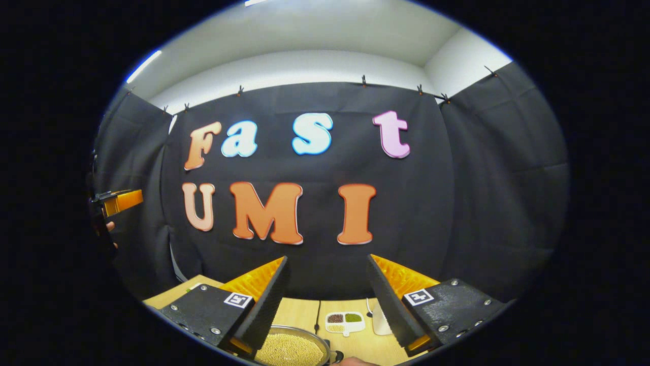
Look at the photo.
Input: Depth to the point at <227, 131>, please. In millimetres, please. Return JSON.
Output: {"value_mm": 669}
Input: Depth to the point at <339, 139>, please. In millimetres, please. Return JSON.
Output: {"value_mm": 614}
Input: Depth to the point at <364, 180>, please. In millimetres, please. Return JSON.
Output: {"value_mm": 598}
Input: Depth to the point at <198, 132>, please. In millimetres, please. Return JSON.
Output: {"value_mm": 677}
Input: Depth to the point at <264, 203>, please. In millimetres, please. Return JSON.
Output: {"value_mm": 601}
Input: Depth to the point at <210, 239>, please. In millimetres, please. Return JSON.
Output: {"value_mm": 625}
